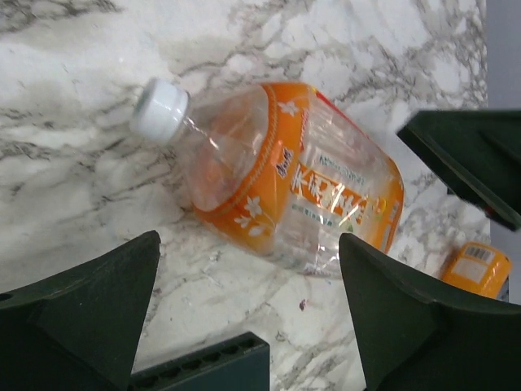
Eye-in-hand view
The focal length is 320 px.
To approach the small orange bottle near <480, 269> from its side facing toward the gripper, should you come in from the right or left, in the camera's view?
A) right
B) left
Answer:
B
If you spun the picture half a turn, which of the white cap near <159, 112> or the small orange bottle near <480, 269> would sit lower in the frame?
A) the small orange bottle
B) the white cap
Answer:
B
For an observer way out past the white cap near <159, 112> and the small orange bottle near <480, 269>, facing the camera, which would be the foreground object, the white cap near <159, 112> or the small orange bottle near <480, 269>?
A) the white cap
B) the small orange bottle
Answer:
B
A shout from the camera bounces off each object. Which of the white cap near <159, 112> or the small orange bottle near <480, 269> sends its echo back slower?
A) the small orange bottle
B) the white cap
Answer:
A
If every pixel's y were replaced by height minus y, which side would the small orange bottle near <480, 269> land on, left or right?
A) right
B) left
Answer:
A
